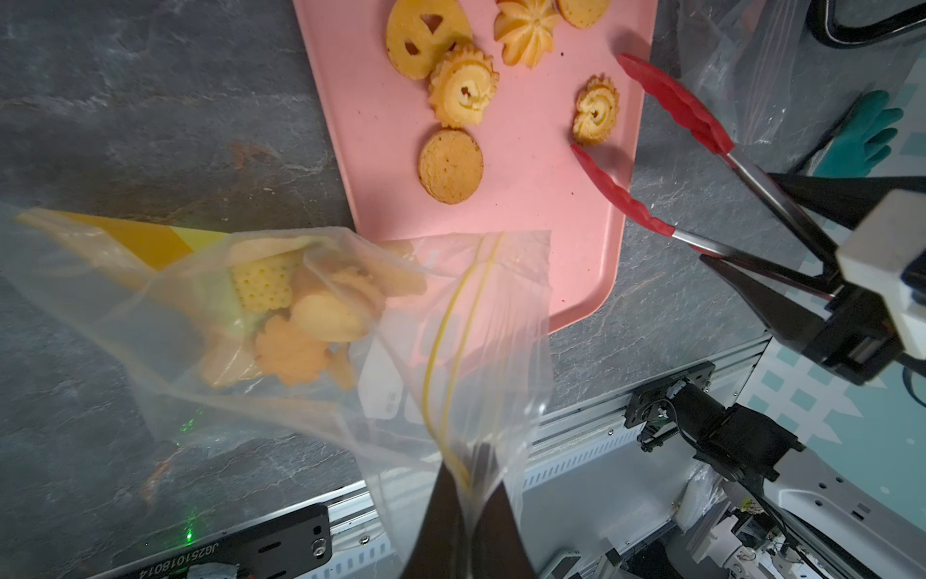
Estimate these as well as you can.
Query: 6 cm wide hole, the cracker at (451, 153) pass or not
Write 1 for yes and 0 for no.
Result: 1
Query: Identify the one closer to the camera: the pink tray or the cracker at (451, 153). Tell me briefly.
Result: The cracker is closer to the camera.
